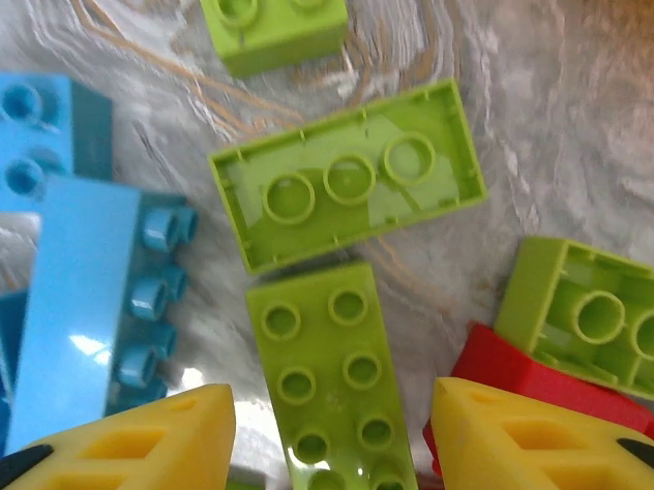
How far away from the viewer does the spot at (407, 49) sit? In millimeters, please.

111

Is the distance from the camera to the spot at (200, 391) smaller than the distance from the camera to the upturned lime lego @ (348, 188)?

Yes.

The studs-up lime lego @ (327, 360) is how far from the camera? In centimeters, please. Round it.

10

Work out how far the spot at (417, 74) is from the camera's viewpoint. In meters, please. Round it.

0.11

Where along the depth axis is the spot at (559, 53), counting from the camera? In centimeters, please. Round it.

11

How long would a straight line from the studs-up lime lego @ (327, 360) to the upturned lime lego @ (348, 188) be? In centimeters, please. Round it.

4

